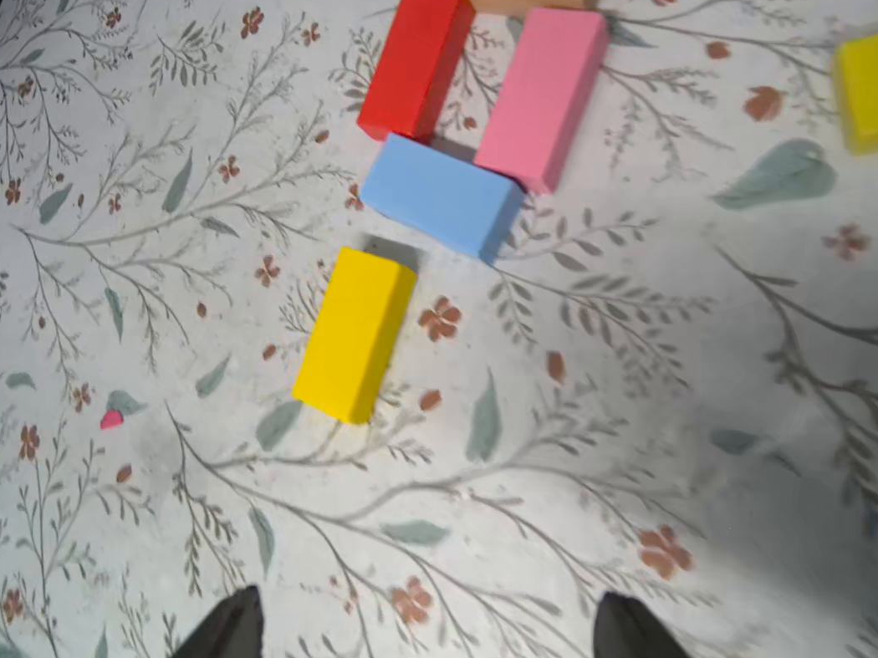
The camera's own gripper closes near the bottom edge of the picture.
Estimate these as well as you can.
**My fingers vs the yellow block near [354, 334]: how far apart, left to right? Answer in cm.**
3.3 to the left

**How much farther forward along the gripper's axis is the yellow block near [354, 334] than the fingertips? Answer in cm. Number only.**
12.8

